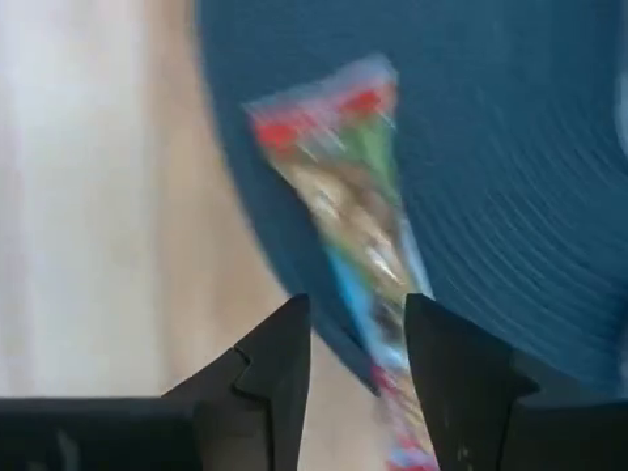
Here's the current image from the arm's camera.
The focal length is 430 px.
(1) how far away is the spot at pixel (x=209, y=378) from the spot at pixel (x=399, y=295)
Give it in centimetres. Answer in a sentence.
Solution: The Euclidean distance from the spot at pixel (x=399, y=295) to the spot at pixel (x=209, y=378) measures 7.6 centimetres.
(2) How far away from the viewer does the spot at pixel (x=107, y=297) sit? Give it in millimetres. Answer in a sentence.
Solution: In camera coordinates, the spot at pixel (x=107, y=297) has a depth of 141 millimetres.
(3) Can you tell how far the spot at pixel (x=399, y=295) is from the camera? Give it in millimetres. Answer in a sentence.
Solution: The spot at pixel (x=399, y=295) has a depth from the camera of 128 millimetres.
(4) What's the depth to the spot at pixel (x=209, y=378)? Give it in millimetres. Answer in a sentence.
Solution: The camera sees the spot at pixel (x=209, y=378) at a depth of 64 millimetres.
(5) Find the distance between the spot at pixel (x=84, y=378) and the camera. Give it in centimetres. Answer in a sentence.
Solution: The camera is separated from the spot at pixel (x=84, y=378) by 14.3 centimetres.
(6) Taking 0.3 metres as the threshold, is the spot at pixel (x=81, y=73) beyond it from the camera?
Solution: No.
